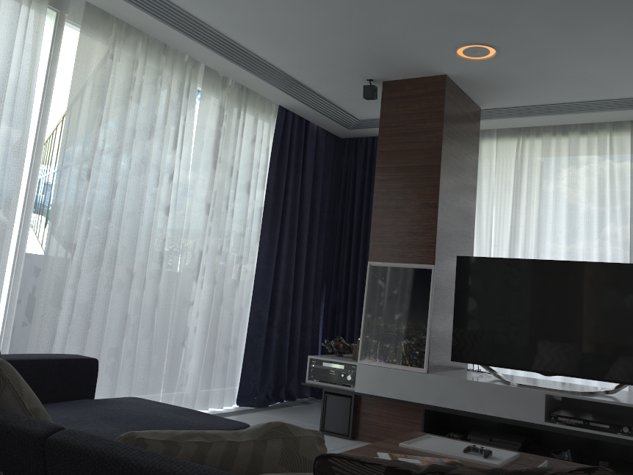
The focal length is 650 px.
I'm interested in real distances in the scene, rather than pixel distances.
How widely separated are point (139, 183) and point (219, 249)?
94 cm

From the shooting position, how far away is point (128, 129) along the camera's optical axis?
4.26m

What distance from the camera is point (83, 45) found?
391cm

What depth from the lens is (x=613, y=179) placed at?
5253mm

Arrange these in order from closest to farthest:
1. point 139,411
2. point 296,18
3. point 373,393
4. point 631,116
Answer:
point 139,411 < point 296,18 < point 373,393 < point 631,116

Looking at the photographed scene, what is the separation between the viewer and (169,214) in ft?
15.1

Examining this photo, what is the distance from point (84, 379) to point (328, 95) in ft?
9.70

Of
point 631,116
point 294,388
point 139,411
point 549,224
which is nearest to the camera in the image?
point 139,411

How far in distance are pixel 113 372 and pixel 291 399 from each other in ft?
6.94

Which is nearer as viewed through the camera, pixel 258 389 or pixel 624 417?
pixel 624 417

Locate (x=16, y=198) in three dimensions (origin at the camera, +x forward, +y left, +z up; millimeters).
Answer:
(3629, 1687, 219)

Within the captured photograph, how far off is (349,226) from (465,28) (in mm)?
2888

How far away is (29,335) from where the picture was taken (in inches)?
155

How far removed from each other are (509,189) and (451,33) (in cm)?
224

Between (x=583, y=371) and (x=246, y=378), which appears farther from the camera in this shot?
(x=246, y=378)

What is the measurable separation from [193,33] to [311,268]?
2666 mm

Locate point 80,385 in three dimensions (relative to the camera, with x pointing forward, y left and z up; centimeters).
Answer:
(328, 117, -73)

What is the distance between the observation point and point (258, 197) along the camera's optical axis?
18.0ft

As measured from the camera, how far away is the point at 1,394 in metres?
1.42

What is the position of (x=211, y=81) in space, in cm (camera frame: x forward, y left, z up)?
(491, 81, 120)

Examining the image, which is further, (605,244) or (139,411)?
(605,244)

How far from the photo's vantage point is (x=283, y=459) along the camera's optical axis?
1.23 meters

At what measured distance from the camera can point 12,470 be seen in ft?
4.09
